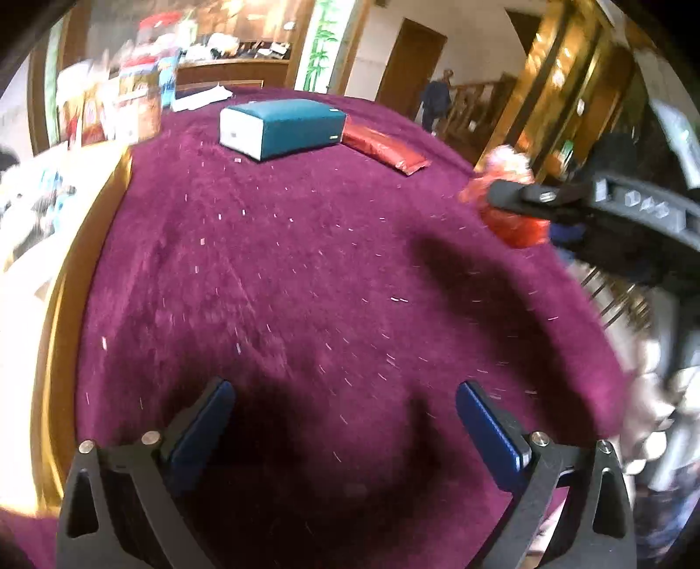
How far away does the point at 565,196 sit from the point where this was shot?
A. 90 millimeters
B. 174 millimeters
A
How far away does the point at 482,109 sit from the point where this was shot?
A. 2400 millimeters
B. 12838 millimeters
C. 7341 millimeters
D. 4197 millimeters
A
How far away does the point at 171,167 sit from the point where this was shot?
A. 220 millimeters
B. 372 millimeters
A
How far away does the point at 500,501 sit from the point where this was shot?
A. 31 millimeters
B. 103 millimeters
C. 57 millimeters
D. 187 millimeters
B
How far away does the point at 189,501 sit from the point where this was shot?
A. 77 millimeters
B. 109 millimeters
C. 54 millimeters
A
How far away does the point at 548,169 sit from the point where this was shot?
A. 1548 millimeters
B. 3370 millimeters
A
depth of the point at 260,215
A. 200 millimeters
B. 343 millimeters
A
Based on this photo, what's the distance between the point at 500,501 and the point at 189,501?
A. 238 millimeters
B. 351 millimeters
C. 161 millimeters
C
